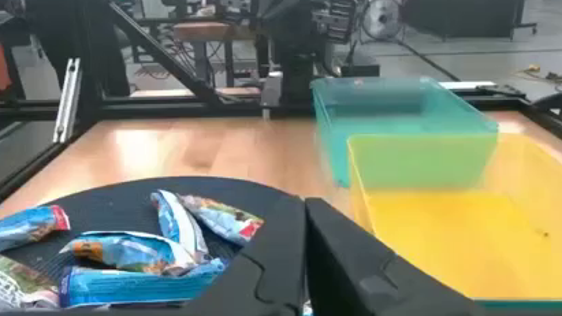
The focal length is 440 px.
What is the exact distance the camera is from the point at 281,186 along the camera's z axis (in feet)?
1.72

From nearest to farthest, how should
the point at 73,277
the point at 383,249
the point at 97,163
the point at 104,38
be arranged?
1. the point at 383,249
2. the point at 73,277
3. the point at 97,163
4. the point at 104,38

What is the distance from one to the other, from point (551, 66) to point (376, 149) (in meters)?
4.78

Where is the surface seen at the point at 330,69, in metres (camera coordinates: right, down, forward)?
(0.082, -0.150, 0.748)

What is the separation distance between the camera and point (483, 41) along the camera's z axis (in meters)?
5.60

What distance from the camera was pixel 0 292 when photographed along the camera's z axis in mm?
320

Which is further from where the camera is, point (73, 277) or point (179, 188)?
point (179, 188)

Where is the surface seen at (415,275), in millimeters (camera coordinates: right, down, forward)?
(20, 17, 66)

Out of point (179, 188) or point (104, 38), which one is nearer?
point (179, 188)

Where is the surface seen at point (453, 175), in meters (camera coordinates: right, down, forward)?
(0.188, 0.019, 0.492)

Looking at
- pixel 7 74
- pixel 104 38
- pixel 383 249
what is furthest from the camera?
pixel 7 74

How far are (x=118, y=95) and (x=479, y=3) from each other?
5781 millimetres

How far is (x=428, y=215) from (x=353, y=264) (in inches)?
16.16

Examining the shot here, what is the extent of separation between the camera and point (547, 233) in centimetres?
41.6

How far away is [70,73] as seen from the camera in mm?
716

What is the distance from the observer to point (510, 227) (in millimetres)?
431

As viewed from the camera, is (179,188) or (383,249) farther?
(179,188)

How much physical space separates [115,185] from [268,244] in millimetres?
490

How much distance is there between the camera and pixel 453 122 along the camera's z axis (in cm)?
61.0

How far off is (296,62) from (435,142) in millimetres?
327

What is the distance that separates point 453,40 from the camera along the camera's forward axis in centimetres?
571.2

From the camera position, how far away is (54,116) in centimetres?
78.0

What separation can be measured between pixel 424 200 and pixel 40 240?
0.39 metres
